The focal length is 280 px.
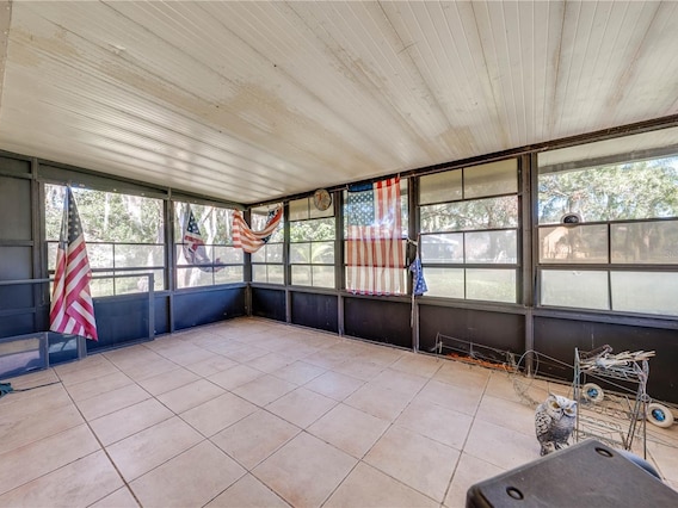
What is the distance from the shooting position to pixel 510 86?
7.30ft

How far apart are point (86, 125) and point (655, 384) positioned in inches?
241

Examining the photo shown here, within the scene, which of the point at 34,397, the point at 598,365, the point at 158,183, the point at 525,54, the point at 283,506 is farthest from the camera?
the point at 158,183

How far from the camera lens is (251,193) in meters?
5.46

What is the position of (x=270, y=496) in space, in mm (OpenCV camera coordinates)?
(-428, 1482, 1658)

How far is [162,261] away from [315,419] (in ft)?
13.5

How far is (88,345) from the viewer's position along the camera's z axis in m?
3.88

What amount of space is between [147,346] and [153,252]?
161 centimetres

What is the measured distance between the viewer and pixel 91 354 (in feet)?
12.6

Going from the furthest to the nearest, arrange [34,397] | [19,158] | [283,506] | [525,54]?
[19,158] → [34,397] → [525,54] → [283,506]

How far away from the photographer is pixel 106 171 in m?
3.98

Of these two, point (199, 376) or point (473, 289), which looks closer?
point (199, 376)

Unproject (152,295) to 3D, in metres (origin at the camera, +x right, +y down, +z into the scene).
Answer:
(-3.24, 0.71, 4.56)

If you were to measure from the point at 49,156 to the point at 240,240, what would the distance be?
321cm

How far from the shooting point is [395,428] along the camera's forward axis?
2335 millimetres

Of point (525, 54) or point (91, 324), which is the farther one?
point (91, 324)

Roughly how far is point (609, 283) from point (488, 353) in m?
1.49

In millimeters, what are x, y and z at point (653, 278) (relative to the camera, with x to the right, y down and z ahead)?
(3064, 240, 2881)

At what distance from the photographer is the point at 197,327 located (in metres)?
5.36

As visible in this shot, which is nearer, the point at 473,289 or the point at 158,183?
the point at 473,289

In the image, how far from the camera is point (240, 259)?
636cm

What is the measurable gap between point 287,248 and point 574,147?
15.3ft

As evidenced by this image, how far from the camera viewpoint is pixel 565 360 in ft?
10.8
